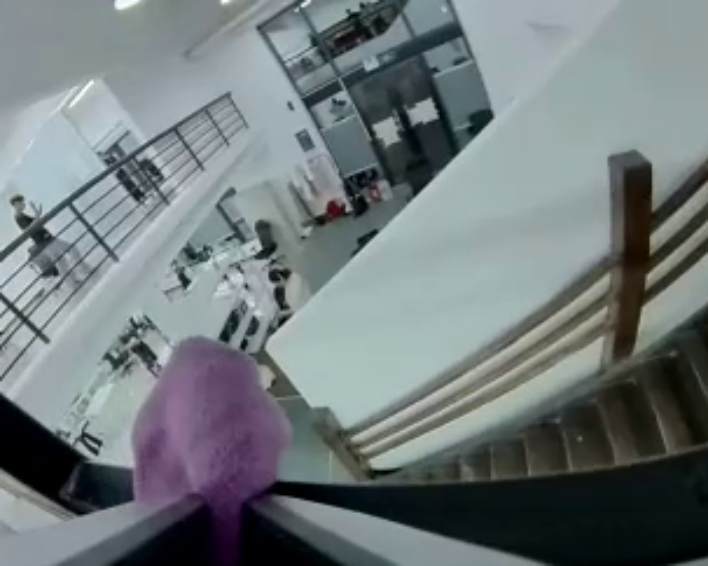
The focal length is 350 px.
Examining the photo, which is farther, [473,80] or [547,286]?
[473,80]

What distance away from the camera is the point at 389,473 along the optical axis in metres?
3.059

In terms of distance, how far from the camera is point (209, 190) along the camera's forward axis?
15.345 feet

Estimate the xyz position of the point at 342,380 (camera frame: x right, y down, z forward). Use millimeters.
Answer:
(-64, 680, 2465)

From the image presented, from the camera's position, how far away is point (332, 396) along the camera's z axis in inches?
101.34

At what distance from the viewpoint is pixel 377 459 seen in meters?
2.940

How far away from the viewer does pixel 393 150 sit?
7.587m

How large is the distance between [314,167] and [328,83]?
173.6cm

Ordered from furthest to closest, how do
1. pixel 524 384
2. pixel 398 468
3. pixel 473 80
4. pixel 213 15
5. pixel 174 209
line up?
pixel 473 80 > pixel 213 15 > pixel 174 209 > pixel 398 468 > pixel 524 384

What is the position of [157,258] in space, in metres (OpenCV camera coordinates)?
(-2.134, -0.320, 3.477)

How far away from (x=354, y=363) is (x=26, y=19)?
4721 mm

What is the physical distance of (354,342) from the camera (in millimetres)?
2248

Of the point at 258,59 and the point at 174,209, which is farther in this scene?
the point at 258,59

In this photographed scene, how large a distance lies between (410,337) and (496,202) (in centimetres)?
91.8

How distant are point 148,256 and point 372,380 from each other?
267.2 cm

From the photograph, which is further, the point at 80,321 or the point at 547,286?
the point at 80,321

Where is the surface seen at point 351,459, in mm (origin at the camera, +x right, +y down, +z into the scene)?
(46, 1541, 2941)

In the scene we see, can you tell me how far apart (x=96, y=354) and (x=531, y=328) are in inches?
129.93

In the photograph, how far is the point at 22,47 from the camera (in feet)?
7.397

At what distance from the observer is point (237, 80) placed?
21.083ft

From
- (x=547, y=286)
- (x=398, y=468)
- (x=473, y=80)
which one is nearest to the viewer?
(x=547, y=286)

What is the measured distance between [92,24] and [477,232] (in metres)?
5.081

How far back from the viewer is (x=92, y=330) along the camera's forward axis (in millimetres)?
2492
